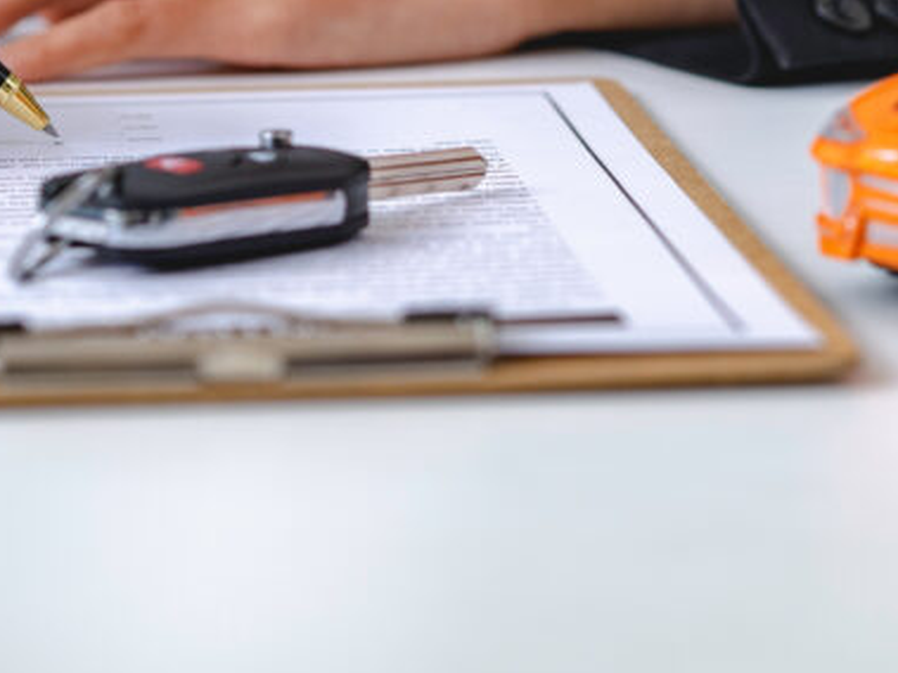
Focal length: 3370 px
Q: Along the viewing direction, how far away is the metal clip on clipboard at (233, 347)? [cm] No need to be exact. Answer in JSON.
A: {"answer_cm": 57}
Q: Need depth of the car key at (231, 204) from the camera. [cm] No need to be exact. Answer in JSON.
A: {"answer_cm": 60}
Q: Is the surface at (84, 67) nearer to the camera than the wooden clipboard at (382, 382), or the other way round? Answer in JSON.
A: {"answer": "wooden clipboard at (382, 382)"}
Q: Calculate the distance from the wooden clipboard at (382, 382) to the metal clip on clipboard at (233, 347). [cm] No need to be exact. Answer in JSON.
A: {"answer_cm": 3}
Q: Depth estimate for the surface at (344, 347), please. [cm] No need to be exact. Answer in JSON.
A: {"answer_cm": 57}
